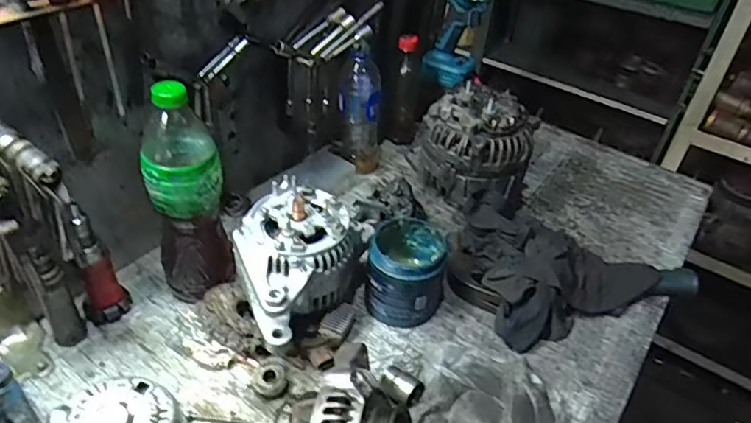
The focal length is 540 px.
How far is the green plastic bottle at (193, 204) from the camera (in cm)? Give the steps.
Endpoints: (161, 80), (209, 289)
True span: about 23.3 cm
Span in the image = sqrt((209 - 161)^2 + (289 - 80)^2) = 214 px
Distance from the camera = focal length * true span / span in the image = 540 * 23.3 / 214 = 58.8 cm
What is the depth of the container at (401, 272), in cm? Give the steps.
Endpoints: (406, 217), (406, 328)
True span: about 13.4 cm
Span in the image = 328 - 217 = 111 px
Distance from the camera = focal length * true span / span in the image = 540 * 13.4 / 111 = 65.2 cm
